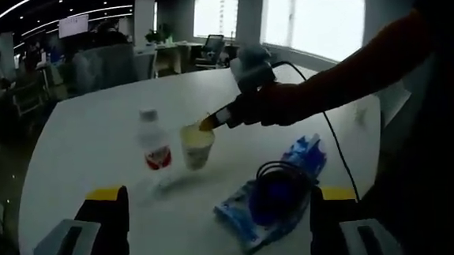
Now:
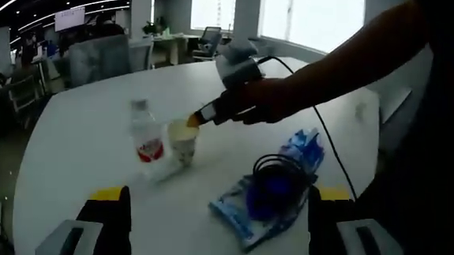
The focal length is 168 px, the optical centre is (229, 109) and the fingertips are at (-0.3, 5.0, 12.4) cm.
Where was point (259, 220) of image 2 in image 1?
[261, 225]
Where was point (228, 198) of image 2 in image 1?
[232, 203]
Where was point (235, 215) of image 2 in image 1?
[239, 219]
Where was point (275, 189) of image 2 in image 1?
[277, 194]
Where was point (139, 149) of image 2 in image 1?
[147, 157]
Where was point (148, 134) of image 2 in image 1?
[157, 142]
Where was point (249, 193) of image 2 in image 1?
[252, 198]
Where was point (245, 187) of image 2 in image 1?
[249, 192]
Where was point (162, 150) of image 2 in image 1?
[169, 157]
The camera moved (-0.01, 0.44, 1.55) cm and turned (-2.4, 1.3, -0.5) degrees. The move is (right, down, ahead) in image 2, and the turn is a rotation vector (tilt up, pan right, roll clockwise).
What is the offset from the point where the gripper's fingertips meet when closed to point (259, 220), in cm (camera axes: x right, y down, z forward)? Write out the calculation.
Same point in image 1: (261, 225)
Lens distortion: too large to triangulate
Depth ≈ 24.2 cm
Right of the camera ≈ 5.2 cm
Down from the camera ≈ 19.5 cm
From the fingertips = (right, down, depth) − fingertips = (5.2, 19.5, 24.2) − (-0.3, 5.0, 12.4) = (5.5, 14.5, 11.8) cm
Between the fingers? no
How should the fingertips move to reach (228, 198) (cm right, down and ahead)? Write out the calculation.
Same point in image 1: (232, 203)
Lens distortion: too large to triangulate
Depth ≈ 27.7 cm
Right of the camera ≈ -0.2 cm
Down from the camera ≈ 16.4 cm
From the fingertips = (right, down, depth) − fingertips = (-0.2, 16.4, 27.7) − (-0.3, 5.0, 12.4) = (0.1, 11.4, 15.3) cm
Between the fingers? no
